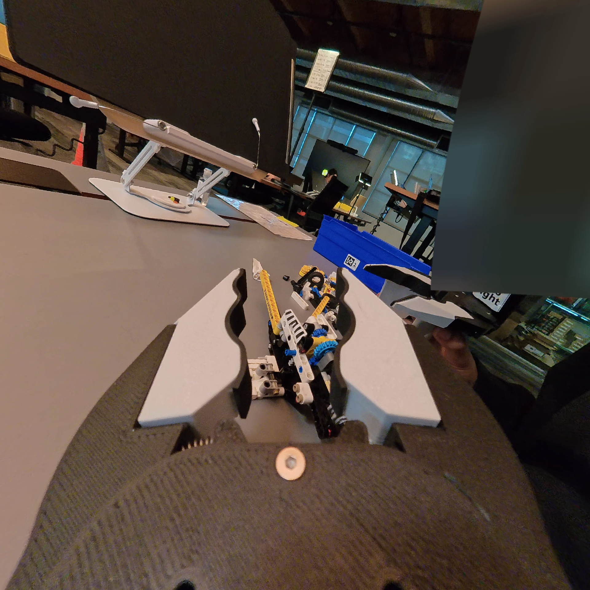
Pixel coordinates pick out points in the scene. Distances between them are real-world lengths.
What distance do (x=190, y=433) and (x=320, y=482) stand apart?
34 millimetres

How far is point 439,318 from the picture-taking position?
23.5 cm

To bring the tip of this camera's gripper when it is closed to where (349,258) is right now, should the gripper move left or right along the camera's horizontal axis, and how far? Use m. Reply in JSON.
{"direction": "right", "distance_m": 0.146}

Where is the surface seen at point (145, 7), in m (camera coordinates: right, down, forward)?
(-0.190, -0.365, 0.315)

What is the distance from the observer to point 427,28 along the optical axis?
3256 mm

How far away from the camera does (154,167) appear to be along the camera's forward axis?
408.6 centimetres

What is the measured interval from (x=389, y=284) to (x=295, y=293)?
0.147m

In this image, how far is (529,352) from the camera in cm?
389.4

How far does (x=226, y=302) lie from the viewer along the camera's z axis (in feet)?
0.341

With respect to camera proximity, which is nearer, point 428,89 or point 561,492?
point 561,492

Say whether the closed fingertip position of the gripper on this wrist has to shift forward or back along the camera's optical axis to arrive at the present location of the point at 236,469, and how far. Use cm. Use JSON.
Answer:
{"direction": "back", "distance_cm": 10.3}

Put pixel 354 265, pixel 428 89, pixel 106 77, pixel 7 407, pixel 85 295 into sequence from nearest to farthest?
pixel 7 407, pixel 85 295, pixel 106 77, pixel 354 265, pixel 428 89

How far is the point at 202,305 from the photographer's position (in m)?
0.102

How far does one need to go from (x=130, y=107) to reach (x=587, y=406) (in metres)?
0.579

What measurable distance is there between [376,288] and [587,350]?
1.274 feet

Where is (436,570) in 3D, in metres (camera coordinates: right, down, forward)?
(0.022, 0.042, 0.038)

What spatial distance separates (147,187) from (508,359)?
4.506m

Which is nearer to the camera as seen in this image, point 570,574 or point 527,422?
point 570,574

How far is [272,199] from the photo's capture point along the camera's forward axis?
305.3cm

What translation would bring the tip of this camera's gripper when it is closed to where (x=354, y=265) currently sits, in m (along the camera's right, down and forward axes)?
(0.156, -0.062, 0.501)

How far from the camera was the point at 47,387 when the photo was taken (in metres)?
0.145

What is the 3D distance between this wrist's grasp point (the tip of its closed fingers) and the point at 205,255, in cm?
27.9

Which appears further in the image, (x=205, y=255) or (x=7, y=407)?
(x=205, y=255)

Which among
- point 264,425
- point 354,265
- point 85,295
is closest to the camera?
point 264,425

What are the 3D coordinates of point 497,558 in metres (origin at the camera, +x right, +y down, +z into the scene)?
(0.032, 0.042, 0.039)

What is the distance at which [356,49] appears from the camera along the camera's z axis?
442.2 centimetres

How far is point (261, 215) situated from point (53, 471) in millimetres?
805
